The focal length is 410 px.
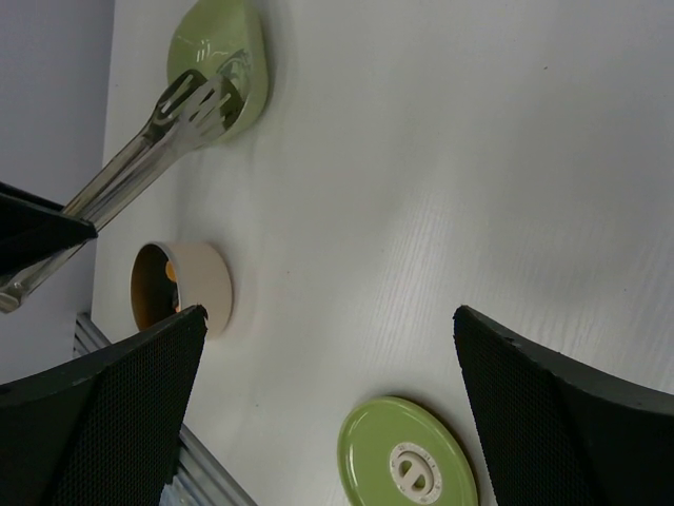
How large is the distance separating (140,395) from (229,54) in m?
0.415

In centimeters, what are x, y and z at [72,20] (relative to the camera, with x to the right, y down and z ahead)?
(-41.7, -37.1, 64.2)

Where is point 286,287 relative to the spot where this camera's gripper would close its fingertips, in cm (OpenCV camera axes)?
(-4.3, 0.8, 23.8)

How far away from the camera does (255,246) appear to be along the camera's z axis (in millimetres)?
416

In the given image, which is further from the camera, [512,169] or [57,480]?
[512,169]

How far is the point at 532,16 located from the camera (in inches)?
9.45

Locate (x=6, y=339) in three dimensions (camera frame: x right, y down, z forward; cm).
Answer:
(-58.0, 14.6, 71.6)

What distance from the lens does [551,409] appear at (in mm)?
78

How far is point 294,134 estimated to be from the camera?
0.375m

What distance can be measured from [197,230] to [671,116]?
0.438m

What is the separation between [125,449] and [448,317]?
0.223 m

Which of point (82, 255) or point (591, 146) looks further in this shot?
point (82, 255)

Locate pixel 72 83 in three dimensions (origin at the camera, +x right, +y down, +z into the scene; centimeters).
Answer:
(-43.3, -28.2, 66.7)

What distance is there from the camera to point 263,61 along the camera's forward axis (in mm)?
384

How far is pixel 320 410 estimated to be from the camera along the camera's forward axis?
1.194ft

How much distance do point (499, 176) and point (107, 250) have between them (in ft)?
2.073

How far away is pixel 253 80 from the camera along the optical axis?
372 millimetres

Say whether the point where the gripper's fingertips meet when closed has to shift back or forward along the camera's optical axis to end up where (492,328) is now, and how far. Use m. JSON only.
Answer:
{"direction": "back", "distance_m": 0.034}

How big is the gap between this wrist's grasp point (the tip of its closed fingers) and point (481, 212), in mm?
157

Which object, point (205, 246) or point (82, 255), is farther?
point (82, 255)

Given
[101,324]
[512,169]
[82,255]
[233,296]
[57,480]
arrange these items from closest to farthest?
[57,480]
[512,169]
[233,296]
[101,324]
[82,255]

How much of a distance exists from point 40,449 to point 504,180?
0.253 m

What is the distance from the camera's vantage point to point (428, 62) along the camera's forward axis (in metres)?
0.285

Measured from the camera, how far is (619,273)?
0.707 ft

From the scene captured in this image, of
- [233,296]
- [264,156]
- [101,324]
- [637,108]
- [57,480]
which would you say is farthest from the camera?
[101,324]

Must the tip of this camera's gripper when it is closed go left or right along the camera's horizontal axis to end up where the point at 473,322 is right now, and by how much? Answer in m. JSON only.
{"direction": "right", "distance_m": 0.045}
